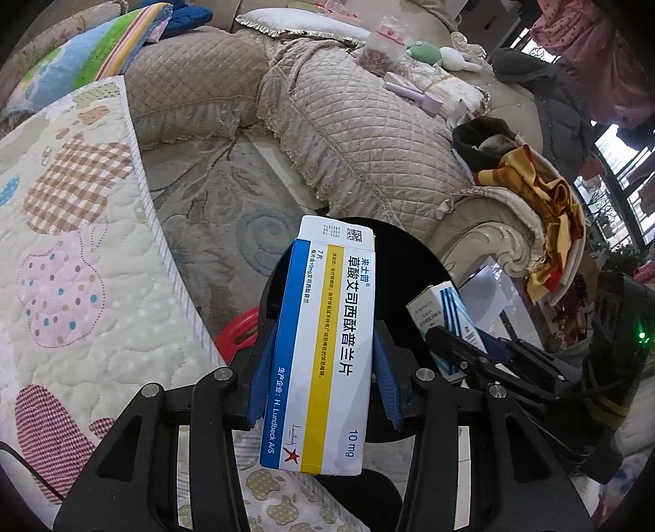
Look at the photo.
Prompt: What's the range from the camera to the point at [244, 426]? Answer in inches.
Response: 2.5 in

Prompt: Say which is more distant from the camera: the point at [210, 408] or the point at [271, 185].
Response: The point at [271, 185]

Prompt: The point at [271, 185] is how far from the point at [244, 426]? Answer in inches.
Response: 34.5 in

